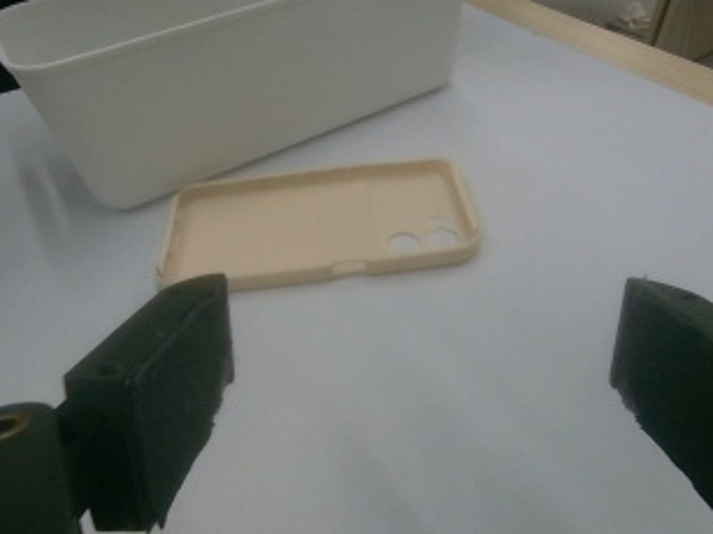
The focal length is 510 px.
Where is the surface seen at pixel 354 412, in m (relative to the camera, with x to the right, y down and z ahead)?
(-0.001, 0.060, 0.208)

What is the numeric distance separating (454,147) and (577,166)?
7.7 centimetres

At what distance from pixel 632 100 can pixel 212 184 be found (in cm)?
29.7

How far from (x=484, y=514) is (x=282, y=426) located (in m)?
0.084

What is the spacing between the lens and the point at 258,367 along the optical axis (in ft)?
0.741

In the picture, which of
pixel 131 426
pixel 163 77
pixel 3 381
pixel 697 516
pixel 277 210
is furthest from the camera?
pixel 277 210

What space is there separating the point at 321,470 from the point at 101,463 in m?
0.138

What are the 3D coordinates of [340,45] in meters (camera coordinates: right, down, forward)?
(-0.010, -0.135, 0.307)

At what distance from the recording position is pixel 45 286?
0.270 metres

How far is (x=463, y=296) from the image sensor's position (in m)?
0.245

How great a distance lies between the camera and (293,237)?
0.916ft

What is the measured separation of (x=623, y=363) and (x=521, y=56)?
1.238 feet

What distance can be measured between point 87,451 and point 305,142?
0.297 meters

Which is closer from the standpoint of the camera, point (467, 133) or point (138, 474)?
point (138, 474)

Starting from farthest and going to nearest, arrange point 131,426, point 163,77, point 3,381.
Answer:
point 163,77 → point 3,381 → point 131,426

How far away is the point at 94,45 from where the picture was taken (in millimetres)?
319

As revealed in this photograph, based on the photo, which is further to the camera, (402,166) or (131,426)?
(402,166)

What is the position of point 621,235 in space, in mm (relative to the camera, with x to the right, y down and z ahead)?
(142, -17, 264)

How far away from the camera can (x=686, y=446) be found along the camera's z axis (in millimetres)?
78

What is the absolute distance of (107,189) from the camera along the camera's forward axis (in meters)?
0.291

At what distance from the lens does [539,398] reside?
205mm

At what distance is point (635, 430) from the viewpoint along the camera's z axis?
19.3cm

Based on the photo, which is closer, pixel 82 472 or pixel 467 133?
pixel 82 472
